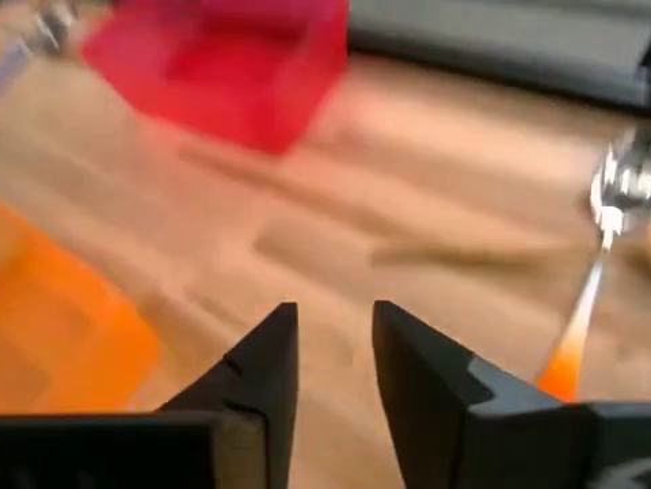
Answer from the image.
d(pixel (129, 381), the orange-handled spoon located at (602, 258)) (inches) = 11.0
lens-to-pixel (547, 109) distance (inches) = 11.9
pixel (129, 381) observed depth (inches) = 10.1
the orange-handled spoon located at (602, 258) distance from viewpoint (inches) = 9.8
